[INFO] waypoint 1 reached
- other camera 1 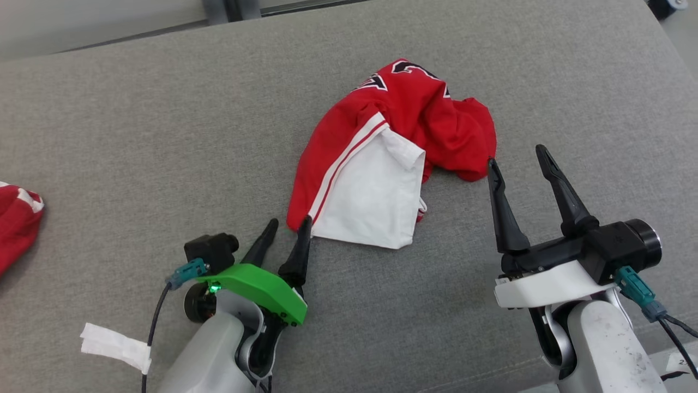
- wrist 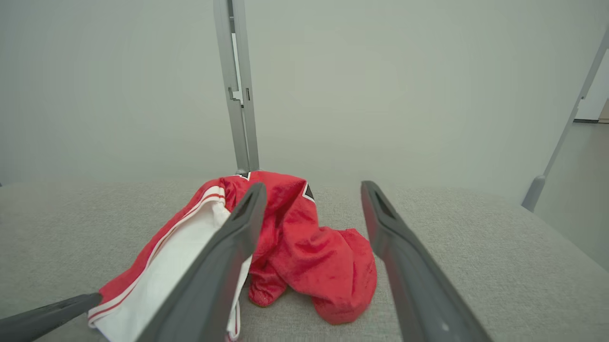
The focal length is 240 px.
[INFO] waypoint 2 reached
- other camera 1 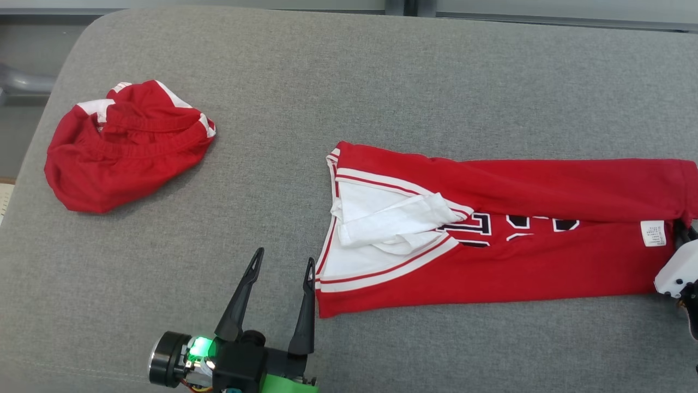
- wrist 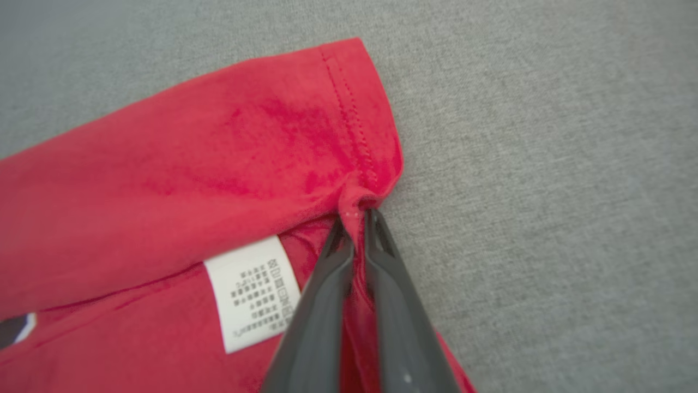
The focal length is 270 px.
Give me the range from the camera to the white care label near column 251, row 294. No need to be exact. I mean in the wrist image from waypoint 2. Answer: About 86 mm.
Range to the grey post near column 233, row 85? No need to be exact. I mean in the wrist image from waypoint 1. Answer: About 671 mm.
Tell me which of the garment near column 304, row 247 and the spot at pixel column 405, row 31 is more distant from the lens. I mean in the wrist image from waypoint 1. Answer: The spot at pixel column 405, row 31.
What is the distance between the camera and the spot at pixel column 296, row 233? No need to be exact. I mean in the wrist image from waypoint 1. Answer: About 219 mm.
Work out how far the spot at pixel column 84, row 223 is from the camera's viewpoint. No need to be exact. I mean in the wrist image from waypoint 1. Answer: About 322 mm.
